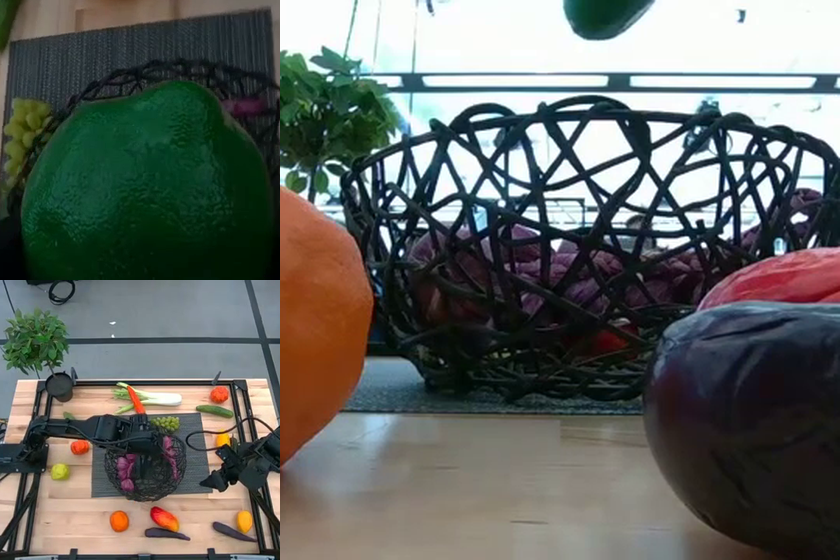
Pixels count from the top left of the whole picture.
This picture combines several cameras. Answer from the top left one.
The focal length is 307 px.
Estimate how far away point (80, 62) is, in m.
0.423
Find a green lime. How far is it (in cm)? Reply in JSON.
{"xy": [146, 207], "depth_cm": 6.4}
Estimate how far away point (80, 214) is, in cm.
6.6
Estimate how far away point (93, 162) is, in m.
0.068
